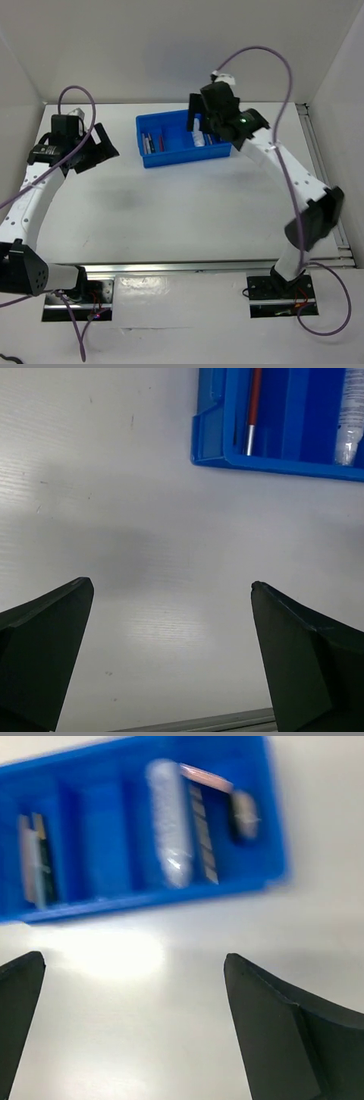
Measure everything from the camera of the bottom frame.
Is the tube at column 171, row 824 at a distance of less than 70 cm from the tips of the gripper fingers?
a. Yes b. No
a.
